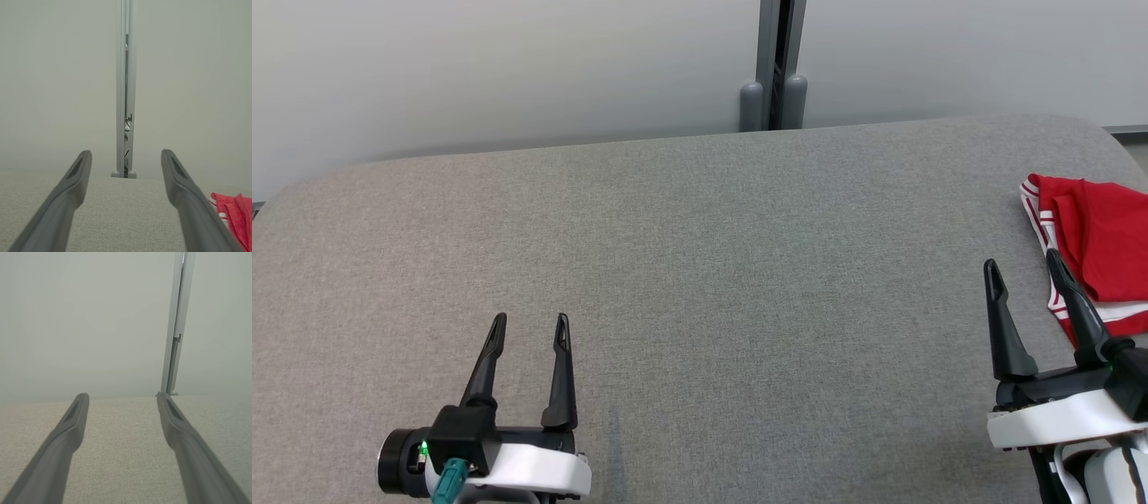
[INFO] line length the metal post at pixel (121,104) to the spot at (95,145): 20.7 centimeters
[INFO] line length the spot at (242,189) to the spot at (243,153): 29.9 centimeters
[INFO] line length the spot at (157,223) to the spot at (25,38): 77.7 centimeters
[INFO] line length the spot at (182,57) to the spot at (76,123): 48.5 centimeters
